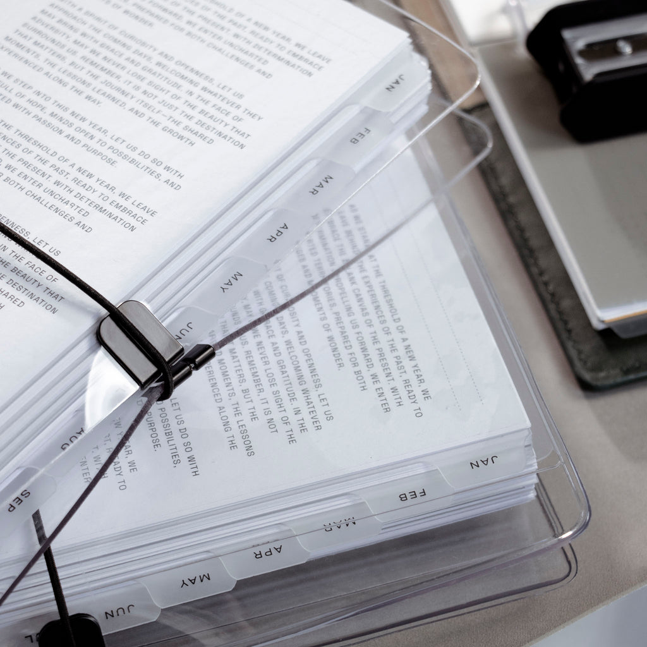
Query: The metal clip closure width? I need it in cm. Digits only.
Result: 1.5
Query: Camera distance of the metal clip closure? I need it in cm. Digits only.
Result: 21.1
